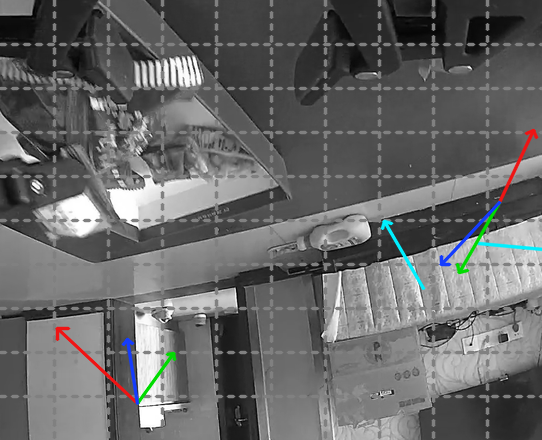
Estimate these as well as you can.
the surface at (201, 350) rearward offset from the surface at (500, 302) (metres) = 2.04
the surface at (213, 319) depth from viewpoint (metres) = 3.81
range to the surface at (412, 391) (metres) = 1.64
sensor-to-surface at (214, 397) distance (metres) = 3.59
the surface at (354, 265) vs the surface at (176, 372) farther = surface at (176, 372)
